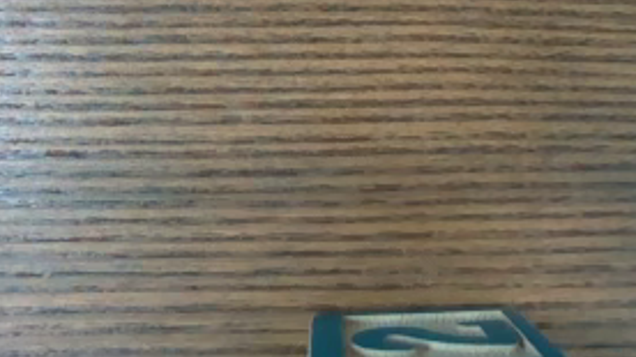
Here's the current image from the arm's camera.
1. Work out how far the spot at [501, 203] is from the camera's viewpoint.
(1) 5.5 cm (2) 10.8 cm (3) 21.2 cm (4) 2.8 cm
2
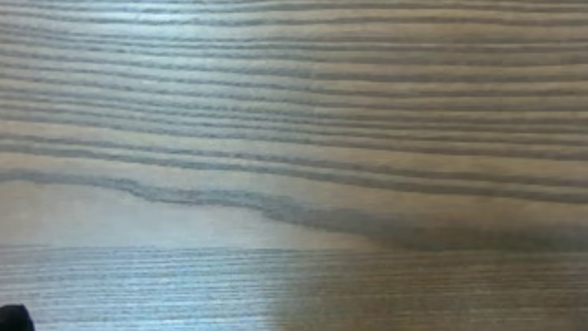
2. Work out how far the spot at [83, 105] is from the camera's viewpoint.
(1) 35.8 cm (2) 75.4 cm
1
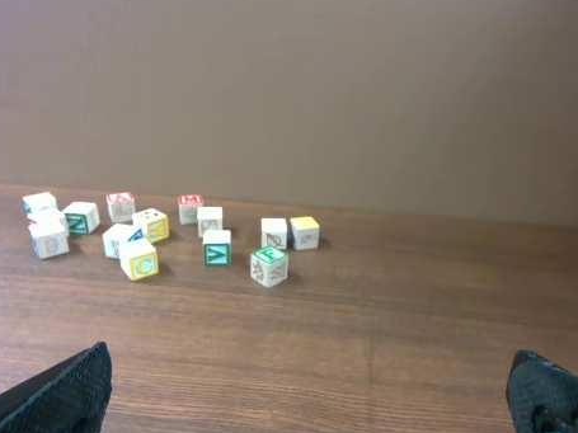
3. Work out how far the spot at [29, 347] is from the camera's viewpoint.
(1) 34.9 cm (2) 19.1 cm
1
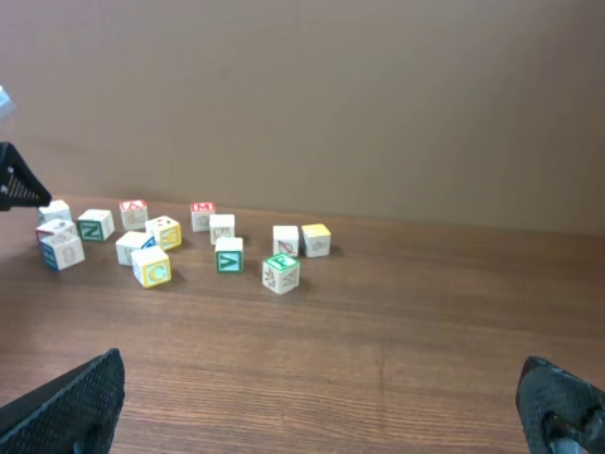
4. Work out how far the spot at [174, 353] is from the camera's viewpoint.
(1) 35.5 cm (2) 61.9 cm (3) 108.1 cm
1
